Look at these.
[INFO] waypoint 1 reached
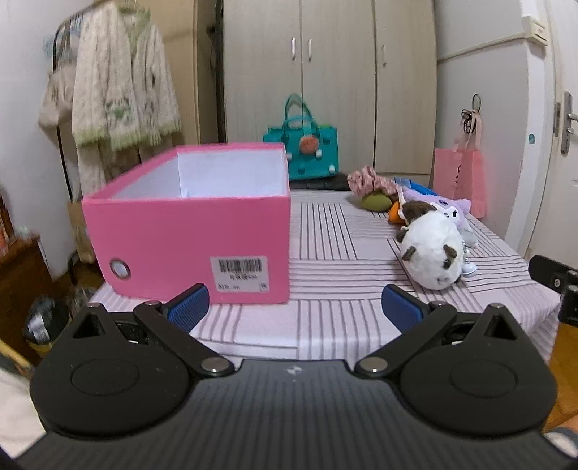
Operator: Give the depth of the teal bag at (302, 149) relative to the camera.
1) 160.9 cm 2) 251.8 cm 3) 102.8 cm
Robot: 3
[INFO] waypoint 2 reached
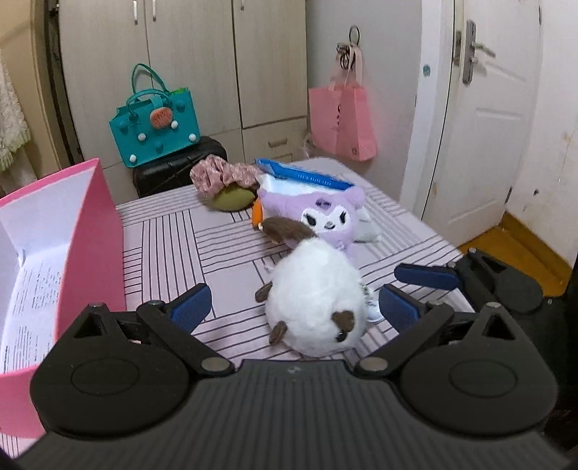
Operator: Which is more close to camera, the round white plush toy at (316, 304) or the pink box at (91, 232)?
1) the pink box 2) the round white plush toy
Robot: 2
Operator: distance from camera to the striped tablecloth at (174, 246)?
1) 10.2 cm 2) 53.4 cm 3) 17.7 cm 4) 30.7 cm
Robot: 4
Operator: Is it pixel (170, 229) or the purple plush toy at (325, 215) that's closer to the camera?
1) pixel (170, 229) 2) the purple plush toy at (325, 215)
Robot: 2
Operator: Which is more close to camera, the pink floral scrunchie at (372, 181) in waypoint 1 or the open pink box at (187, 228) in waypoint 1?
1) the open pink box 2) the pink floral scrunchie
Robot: 1
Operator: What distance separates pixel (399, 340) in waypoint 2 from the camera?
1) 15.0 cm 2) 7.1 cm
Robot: 2
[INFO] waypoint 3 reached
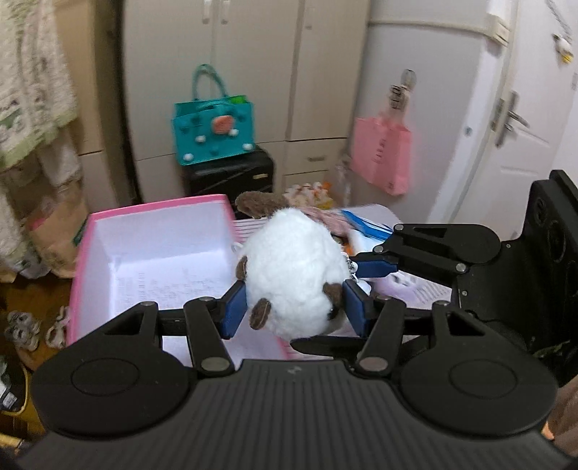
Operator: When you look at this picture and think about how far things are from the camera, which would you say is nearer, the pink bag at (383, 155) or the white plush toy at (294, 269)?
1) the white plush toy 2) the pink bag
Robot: 1
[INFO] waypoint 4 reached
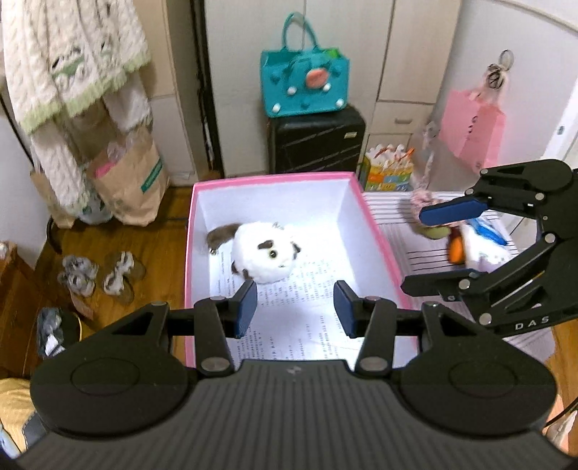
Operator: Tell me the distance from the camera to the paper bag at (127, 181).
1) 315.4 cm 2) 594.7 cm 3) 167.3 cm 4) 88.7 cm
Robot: 4
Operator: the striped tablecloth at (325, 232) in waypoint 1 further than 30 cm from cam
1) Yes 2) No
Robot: 1
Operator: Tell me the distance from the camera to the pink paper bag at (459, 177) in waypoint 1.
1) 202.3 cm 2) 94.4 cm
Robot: 2
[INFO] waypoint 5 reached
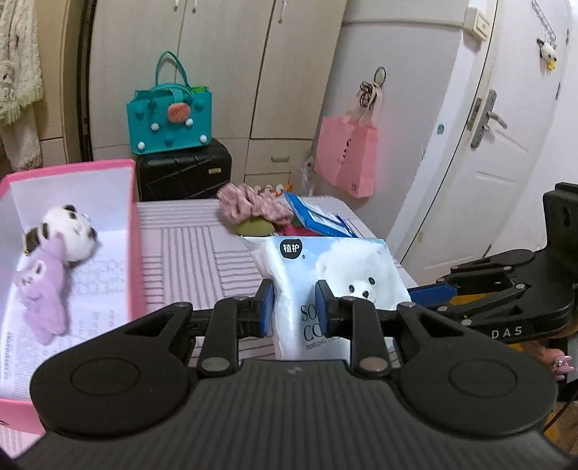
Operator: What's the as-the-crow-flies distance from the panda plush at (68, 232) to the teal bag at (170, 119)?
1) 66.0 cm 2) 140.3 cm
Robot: 1
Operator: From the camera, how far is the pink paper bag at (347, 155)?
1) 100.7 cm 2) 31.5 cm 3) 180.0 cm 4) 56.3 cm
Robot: 1
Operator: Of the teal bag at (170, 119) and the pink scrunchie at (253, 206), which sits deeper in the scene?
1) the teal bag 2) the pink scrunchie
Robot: 1
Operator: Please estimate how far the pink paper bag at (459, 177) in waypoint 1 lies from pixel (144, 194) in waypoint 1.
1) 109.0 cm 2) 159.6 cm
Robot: 1
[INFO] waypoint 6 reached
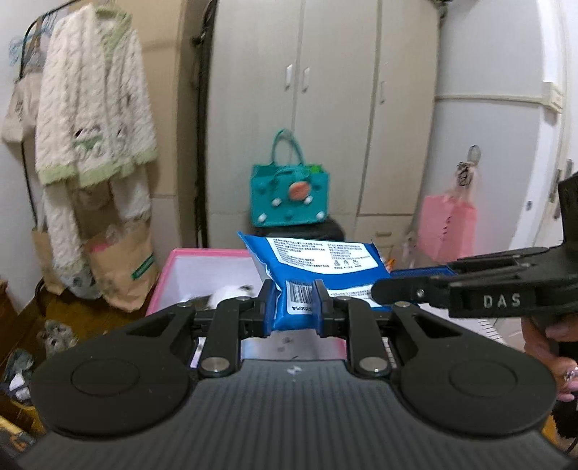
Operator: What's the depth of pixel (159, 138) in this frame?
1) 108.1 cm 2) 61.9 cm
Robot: 1
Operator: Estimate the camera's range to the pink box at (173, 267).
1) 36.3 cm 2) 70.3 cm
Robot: 1
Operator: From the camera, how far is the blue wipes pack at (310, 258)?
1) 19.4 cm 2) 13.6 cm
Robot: 1
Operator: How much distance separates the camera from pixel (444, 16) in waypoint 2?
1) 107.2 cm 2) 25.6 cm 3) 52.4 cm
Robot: 3
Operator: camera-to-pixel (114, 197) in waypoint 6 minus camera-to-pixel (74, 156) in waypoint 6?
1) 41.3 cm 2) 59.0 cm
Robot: 1
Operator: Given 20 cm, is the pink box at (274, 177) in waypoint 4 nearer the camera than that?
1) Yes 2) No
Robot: 2
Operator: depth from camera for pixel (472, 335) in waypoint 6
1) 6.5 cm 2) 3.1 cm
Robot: 1
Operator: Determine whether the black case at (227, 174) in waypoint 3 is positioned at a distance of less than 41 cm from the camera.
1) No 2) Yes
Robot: 1
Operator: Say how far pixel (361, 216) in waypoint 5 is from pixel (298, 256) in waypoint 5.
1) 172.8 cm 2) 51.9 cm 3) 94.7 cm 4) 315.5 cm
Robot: 3
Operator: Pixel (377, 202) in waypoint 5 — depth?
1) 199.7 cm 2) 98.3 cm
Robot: 2
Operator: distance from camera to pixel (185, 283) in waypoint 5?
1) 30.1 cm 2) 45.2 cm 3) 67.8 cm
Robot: 1
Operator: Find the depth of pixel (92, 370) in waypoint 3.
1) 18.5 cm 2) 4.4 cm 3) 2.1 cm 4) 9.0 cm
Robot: 2
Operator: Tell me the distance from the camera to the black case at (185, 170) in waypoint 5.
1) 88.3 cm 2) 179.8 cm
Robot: 1
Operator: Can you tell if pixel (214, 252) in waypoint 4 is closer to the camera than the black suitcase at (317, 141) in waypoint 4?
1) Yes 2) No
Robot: 1
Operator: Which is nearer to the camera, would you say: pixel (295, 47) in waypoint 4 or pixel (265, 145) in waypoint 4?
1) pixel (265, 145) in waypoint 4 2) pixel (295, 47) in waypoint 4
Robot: 2
